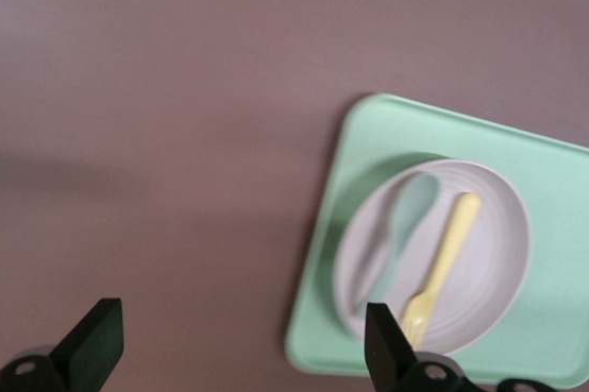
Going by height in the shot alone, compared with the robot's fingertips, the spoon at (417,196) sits higher.
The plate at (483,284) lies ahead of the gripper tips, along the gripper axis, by 0.240 m.
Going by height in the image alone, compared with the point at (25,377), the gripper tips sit higher.
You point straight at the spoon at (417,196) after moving 0.141 m to the right and 0.020 m up.
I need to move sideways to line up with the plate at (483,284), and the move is 0.223 m to the right.
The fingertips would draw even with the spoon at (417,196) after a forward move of 0.206 m.
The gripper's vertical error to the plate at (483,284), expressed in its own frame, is 0.074 m down.
